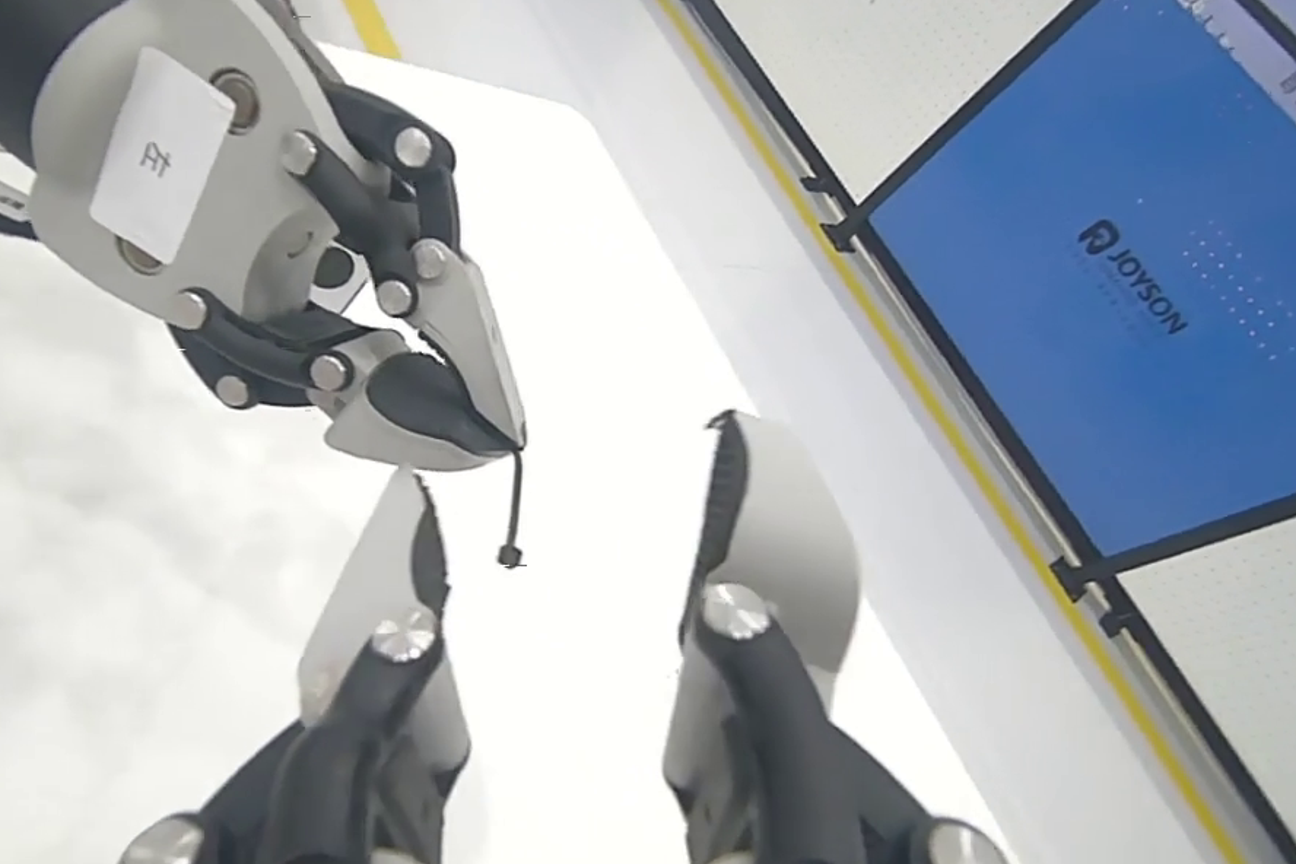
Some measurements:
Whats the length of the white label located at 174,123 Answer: 3.8 cm
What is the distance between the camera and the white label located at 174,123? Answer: 13.5 cm
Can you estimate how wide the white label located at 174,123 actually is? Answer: 2.2 cm
